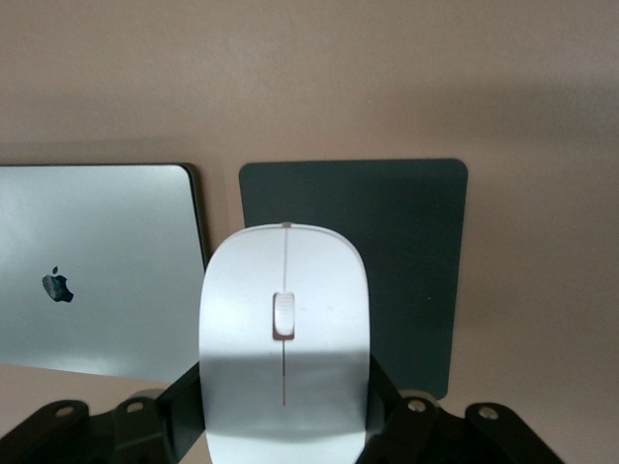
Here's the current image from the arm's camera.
Between the spot at pixel x=558, y=216 and the glossy white oval mouse at x=284, y=339, the object deeper in the scene is the spot at pixel x=558, y=216.
From where the picture was taken, the spot at pixel x=365, y=333 is about 12.1 cm away.
Measured from the camera, the spot at pixel x=200, y=44 is 25.3 cm away.
The straight-line distance between the spot at pixel x=365, y=333 and the glossy white oval mouse at x=284, y=339 is 2.6 cm.
